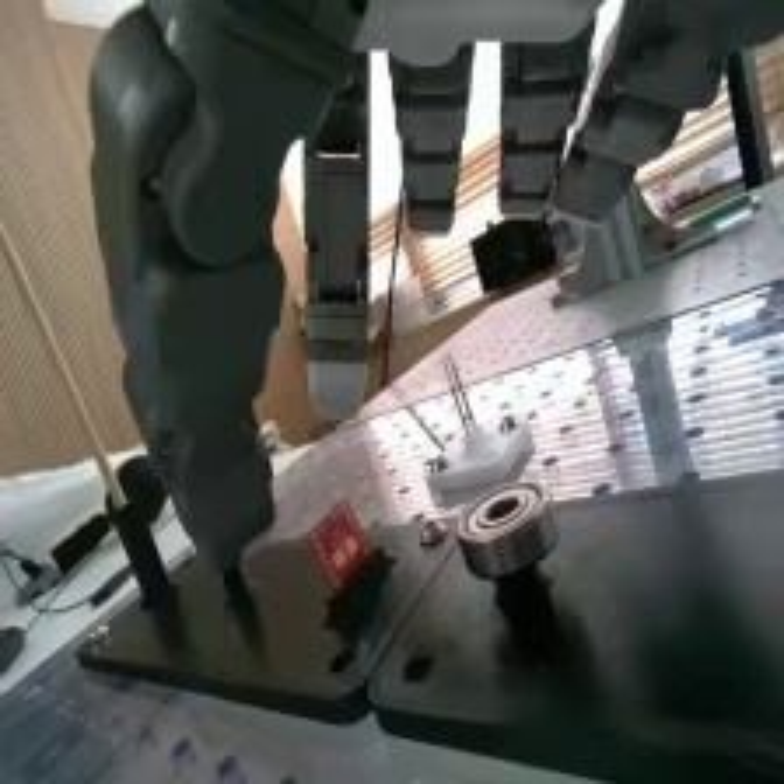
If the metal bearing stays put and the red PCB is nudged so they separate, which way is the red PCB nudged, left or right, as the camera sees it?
left

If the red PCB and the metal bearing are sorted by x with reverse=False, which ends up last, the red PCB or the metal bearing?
the metal bearing

